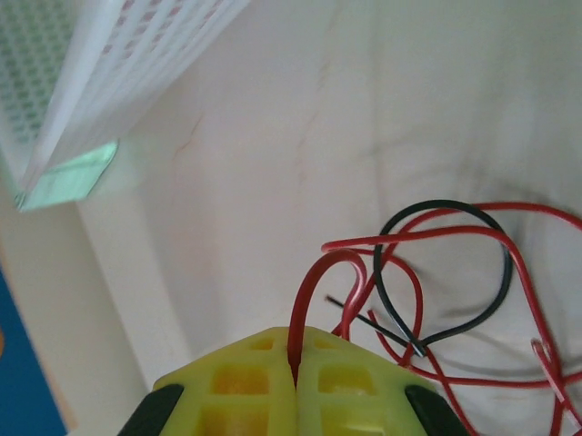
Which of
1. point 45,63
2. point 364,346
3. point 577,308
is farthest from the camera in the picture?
point 45,63

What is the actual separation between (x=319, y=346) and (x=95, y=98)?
6.88 inches

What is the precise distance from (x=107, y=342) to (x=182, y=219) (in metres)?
0.465

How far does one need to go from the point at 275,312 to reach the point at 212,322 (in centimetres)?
11.8

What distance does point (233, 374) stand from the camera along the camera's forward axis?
0.238ft

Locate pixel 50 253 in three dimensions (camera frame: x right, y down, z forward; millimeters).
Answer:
(-432, 65, 641)

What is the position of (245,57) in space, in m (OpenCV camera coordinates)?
(-0.027, -0.099, 0.220)

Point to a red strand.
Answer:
(308, 291)

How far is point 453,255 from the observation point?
16.1cm

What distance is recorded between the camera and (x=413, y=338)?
0.181 m

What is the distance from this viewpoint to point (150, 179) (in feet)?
1.220

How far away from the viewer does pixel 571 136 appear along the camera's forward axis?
120 mm

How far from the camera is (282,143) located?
0.219 m

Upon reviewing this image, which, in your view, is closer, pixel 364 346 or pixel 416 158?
pixel 416 158

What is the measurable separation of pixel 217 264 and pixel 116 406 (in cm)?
52.5

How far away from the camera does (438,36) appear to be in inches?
5.49

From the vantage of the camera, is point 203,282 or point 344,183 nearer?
point 344,183

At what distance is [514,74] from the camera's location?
0.126 metres
